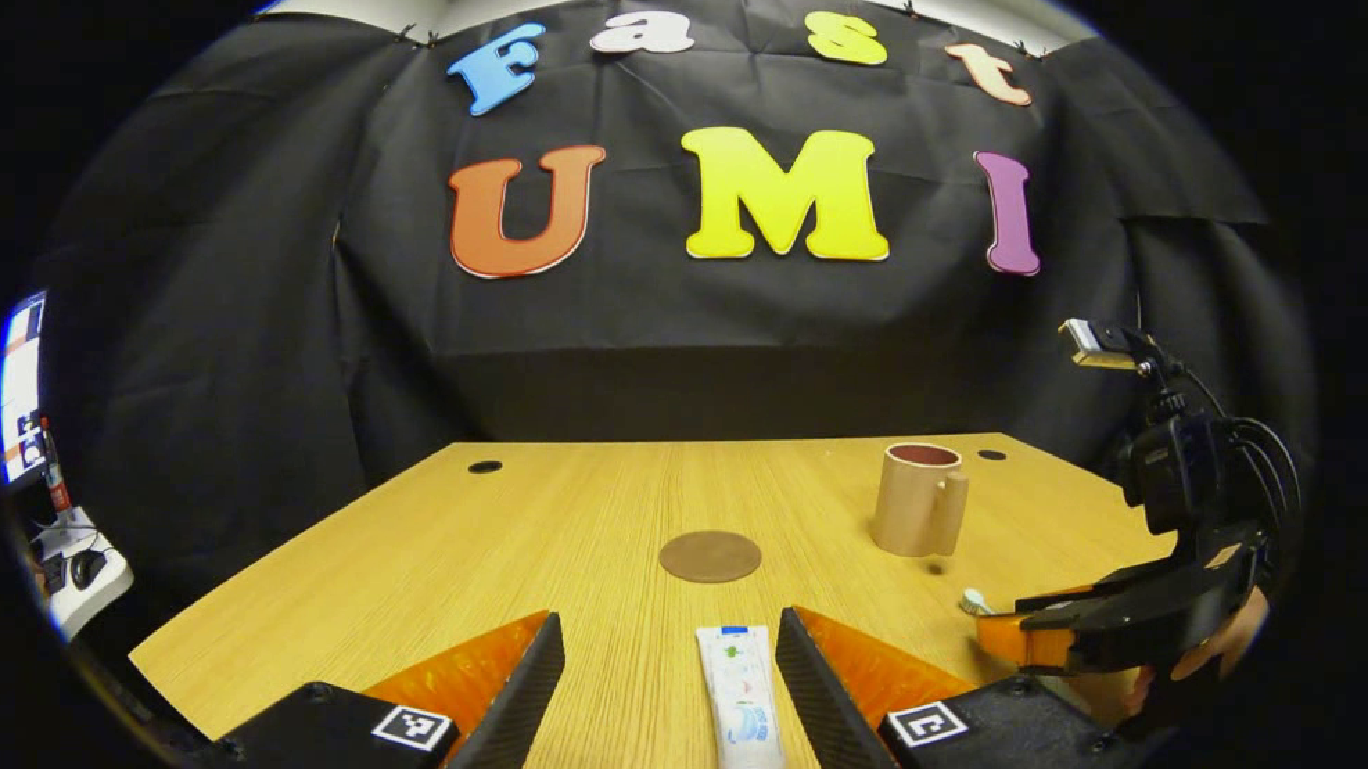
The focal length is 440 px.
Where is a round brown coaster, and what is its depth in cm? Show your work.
Position in the image: (711, 554)
Edges: (659, 557), (761, 557)
Size in pixels = 761 - 659 = 102 px
Physical size ≈ 8.9 cm
Distance = focal length * physical size / size in pixels = 440 * 8.9 / 102 = 38.4 cm
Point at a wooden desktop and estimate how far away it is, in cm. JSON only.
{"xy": [570, 527], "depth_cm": 42.6}
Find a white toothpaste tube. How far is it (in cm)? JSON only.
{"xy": [743, 721], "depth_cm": 17.5}
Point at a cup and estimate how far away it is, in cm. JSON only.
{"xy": [919, 498], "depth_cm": 32.1}
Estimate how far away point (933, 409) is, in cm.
69.5
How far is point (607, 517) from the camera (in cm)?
45.2
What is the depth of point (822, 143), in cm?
59.4
